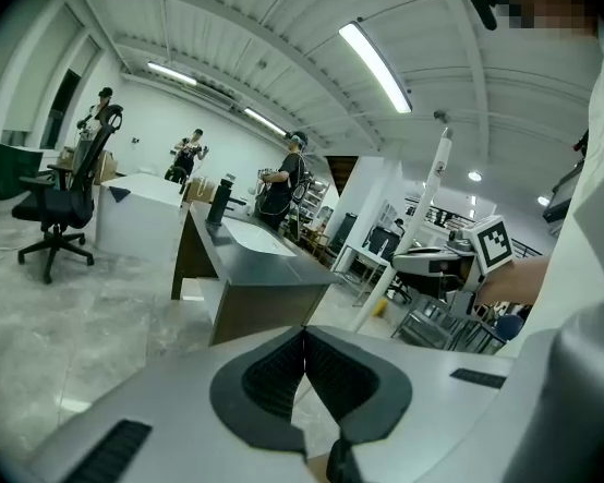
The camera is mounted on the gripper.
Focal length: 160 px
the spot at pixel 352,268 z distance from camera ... 3.01 m
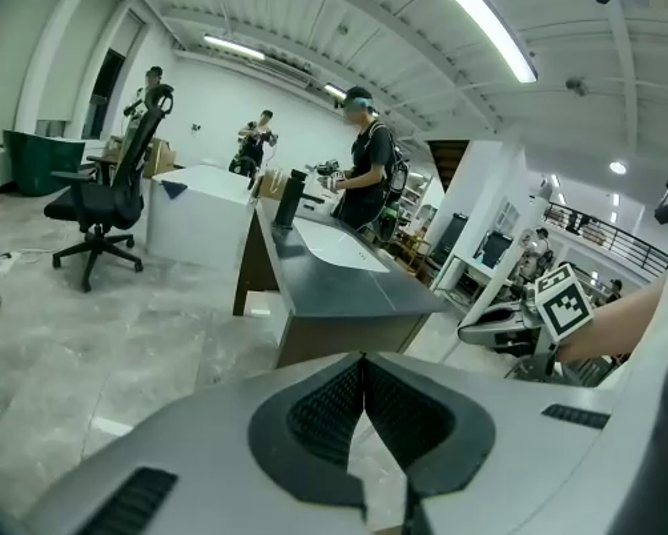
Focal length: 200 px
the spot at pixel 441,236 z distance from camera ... 3.08 m
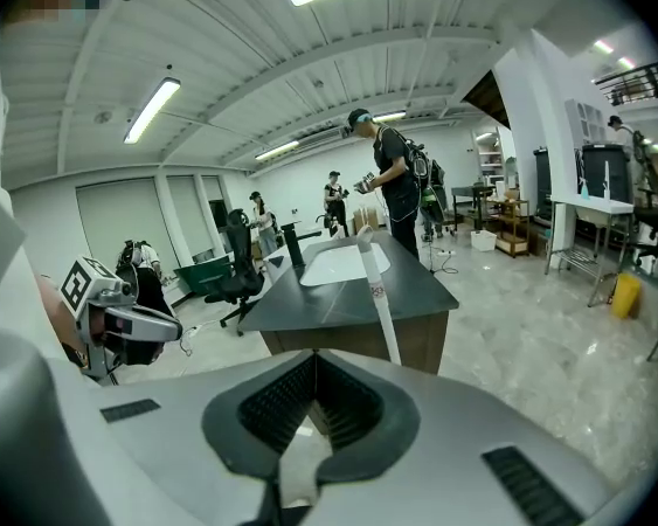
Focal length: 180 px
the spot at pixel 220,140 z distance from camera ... 2.66 m
